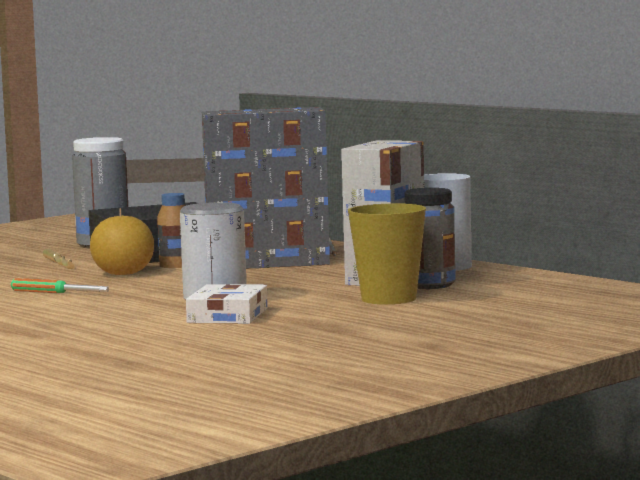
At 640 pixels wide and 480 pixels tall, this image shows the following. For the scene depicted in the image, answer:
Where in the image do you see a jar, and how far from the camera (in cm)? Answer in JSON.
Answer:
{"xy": [435, 237], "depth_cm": 207.9}

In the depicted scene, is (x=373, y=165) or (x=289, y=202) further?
(x=289, y=202)

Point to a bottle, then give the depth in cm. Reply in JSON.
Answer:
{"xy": [170, 230], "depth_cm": 228.6}

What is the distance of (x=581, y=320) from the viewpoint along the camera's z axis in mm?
1890

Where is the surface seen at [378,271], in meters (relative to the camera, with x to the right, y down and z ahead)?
(0.066, 0.035, 2.000)

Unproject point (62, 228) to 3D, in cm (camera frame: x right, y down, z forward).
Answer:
(-38.8, -1.7, 267.4)

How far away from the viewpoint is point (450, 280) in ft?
6.880

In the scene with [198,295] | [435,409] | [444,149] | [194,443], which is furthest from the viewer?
[444,149]

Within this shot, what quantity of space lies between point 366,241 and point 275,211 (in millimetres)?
291

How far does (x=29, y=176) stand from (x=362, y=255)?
269.9cm

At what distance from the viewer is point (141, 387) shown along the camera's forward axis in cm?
164.8

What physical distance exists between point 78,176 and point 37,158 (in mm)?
2170

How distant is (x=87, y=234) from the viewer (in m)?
2.465

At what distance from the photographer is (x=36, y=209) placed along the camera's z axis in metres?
4.603

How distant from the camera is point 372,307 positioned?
6.544ft

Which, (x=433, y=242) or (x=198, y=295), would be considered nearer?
(x=198, y=295)

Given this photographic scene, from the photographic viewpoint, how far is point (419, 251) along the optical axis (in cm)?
201.6

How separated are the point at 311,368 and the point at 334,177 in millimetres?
1217

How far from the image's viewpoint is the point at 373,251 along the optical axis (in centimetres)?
199.5
